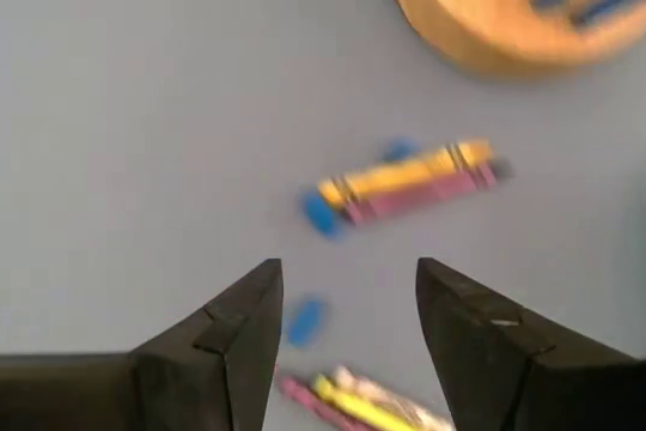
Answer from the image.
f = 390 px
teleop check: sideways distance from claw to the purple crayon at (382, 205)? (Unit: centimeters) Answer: right: 2.3 cm
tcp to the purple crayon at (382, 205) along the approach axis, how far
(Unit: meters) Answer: about 0.092 m
